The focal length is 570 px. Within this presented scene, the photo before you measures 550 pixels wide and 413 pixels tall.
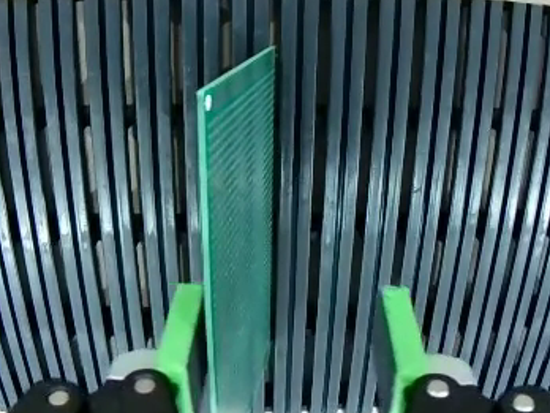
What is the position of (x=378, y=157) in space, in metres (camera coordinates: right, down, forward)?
(0.035, -0.017, 0.191)

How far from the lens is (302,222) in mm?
199

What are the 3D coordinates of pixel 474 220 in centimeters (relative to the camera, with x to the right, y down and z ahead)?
(7.5, 0.6, 20.3)

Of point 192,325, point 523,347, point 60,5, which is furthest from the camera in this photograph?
point 523,347

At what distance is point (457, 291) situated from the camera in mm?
214

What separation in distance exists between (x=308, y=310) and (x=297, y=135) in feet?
0.234

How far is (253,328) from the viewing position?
19.0 cm

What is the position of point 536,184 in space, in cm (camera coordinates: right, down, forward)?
(9.8, -0.7, 19.7)

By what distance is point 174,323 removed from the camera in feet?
0.422

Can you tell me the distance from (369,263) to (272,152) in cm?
5.6

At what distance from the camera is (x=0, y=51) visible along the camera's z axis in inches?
6.65

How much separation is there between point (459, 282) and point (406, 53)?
0.304ft

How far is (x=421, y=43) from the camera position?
179 millimetres

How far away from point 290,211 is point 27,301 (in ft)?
0.365

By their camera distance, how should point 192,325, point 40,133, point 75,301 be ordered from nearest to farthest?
1. point 192,325
2. point 40,133
3. point 75,301

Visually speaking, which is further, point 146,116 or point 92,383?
point 92,383

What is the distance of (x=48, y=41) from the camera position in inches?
6.65

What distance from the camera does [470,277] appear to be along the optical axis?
0.707 feet

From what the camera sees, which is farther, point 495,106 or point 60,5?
point 495,106

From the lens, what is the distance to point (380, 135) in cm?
18.8

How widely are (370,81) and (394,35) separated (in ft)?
0.057

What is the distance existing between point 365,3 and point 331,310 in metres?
0.116

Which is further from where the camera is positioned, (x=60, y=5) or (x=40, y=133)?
(x=40, y=133)
